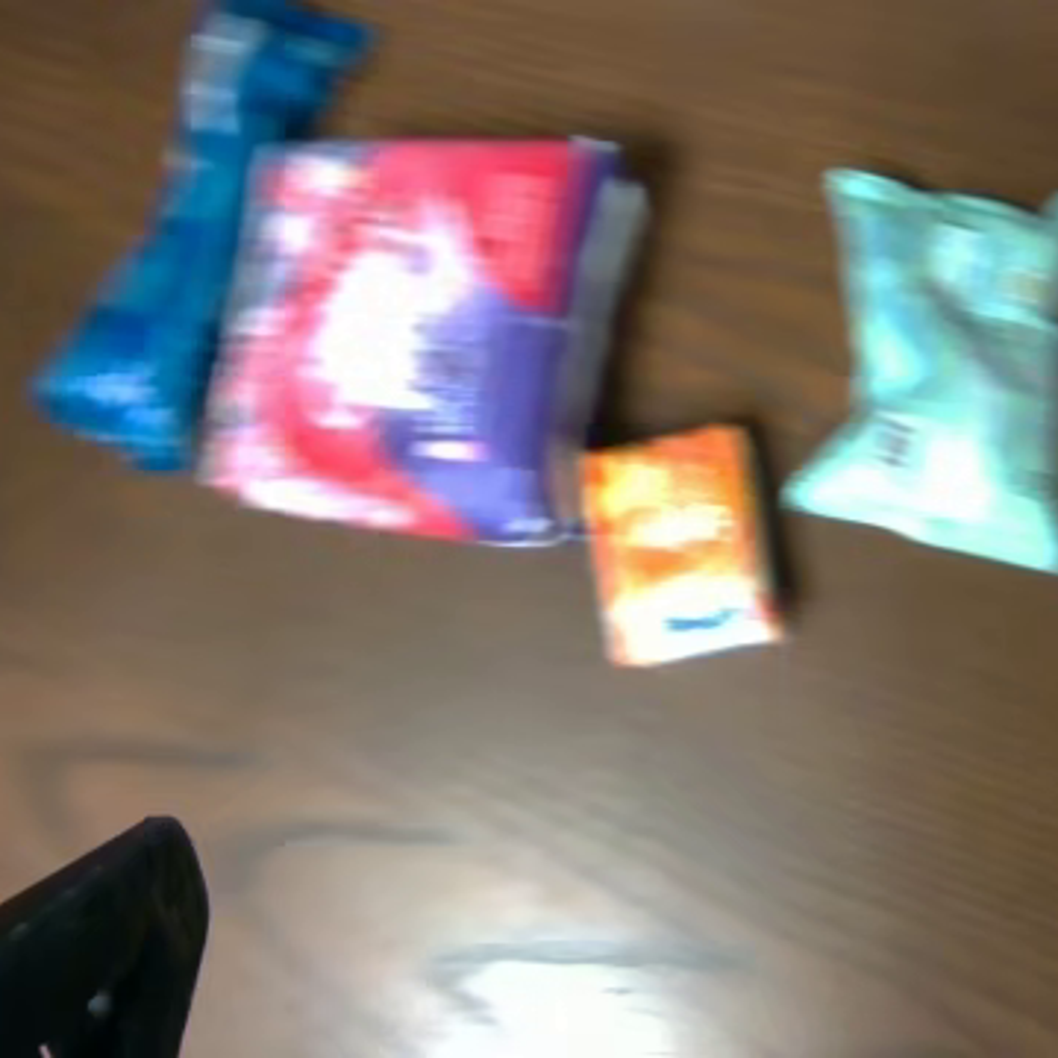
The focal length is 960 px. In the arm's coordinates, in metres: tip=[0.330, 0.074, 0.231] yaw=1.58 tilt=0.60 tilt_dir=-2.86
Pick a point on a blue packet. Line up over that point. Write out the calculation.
Blue packet: at (938, 468)
Going straight down, the gripper lands at: (780, 730)
Gap right in the picture ~ 0.052 m
Gap up in the picture ~ 0.084 m
Picture right, in the arm's axes = (cos(yaw), sin(yaw)) = (cos(1.58), sin(1.58)) = (-0.009, 1.000)
Picture up, in the arm's axes = (-sin(yaw), cos(yaw)) = (-1.000, -0.009)
Move = gap right * picture right + gap up * picture up = 0.052 * (-0.009, 1.000) + 0.084 * (-1.000, -0.009) = (-0.084, 0.051) m
Goal = tip + move = (0.330, 0.074) + (-0.084, 0.051) = (0.246, 0.125) m
Length of the move = sqrt((-0.084)**2 + 0.051**2) = 0.098 m
Lined up before the move (within 0.02 m)? 0.098 >= 0.02, so no
